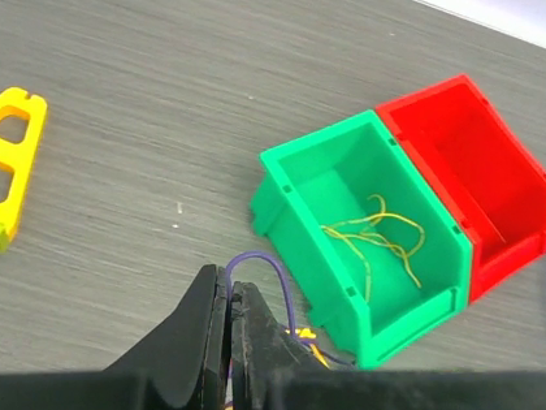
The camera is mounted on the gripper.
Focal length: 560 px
Point column 152, row 182 is how far from point column 414, row 132 in cm? roughly 26.3 cm
How far away from the viewer does point column 414, row 132 sit in cm? roughly 56.7 cm
Can you tell how far point column 152, row 182 is from the camera in cm? roughly 48.0 cm
